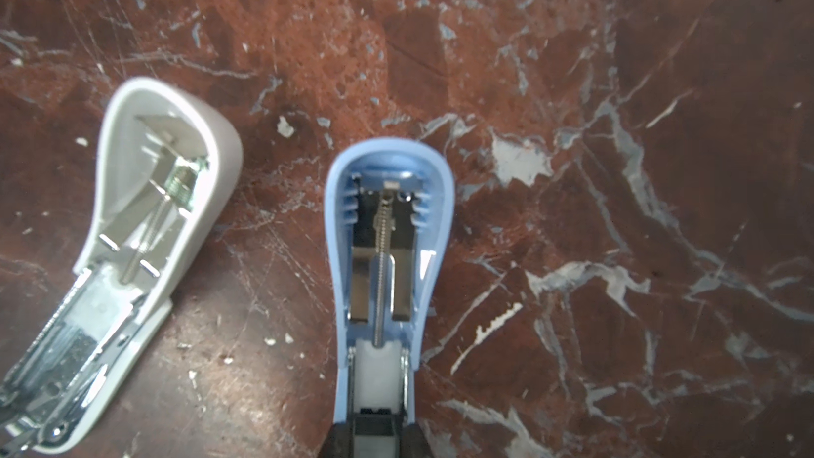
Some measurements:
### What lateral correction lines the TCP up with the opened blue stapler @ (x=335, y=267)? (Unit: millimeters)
left by 8

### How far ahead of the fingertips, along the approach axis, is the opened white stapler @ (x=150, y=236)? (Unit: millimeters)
18

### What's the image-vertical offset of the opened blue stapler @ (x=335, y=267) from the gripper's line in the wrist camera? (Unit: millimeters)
up by 45

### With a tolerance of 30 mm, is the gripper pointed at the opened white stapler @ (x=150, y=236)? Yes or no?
No

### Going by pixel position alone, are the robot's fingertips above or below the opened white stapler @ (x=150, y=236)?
Below

